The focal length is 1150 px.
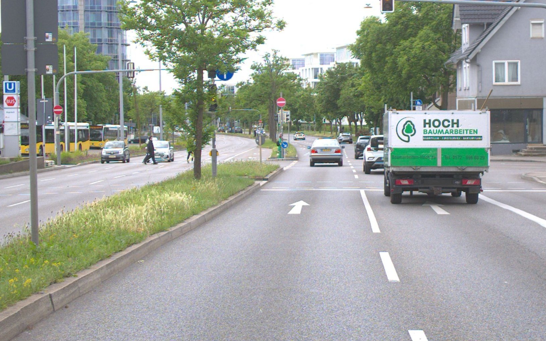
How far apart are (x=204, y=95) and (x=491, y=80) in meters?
43.1

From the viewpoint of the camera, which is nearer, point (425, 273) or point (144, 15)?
point (425, 273)

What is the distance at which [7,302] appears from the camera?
884 centimetres

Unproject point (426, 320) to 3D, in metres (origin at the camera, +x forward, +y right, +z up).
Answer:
(9.63, 1.29, -1.25)

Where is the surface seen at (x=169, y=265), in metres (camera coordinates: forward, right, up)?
(13.53, -1.22, -1.11)

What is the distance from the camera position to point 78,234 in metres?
14.0

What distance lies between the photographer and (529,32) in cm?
7087

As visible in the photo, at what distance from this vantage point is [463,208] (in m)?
24.4

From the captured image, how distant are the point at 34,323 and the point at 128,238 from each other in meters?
5.51

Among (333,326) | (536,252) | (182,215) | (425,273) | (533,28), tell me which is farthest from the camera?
(533,28)

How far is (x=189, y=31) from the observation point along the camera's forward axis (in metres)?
29.9

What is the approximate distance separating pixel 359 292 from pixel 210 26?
62.8ft

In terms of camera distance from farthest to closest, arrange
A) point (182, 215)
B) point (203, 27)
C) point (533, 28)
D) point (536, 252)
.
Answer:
point (533, 28) → point (203, 27) → point (182, 215) → point (536, 252)

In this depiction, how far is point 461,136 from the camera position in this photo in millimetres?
24320

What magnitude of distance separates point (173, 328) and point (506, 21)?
67.1m

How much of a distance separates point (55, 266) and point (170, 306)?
1559 mm

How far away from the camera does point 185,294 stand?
1111cm

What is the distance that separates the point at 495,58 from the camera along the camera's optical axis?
71.1 meters

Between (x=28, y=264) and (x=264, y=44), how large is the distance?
2067cm

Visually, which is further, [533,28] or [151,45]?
[533,28]

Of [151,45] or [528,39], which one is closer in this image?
[151,45]

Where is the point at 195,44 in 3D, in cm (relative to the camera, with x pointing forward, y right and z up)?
(2943, -198, 321)

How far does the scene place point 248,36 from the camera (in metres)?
28.5
